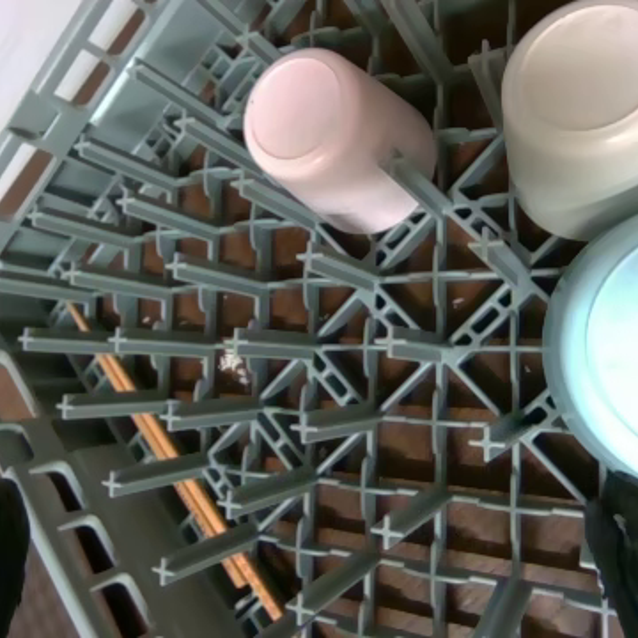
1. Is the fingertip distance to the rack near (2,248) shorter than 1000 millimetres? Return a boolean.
True
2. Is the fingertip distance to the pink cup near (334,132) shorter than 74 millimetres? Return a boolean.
False
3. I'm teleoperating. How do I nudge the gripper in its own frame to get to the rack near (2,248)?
214 millimetres to the left, then 54 millimetres down, then 317 millimetres forward
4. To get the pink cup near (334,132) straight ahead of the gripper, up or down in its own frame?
Up
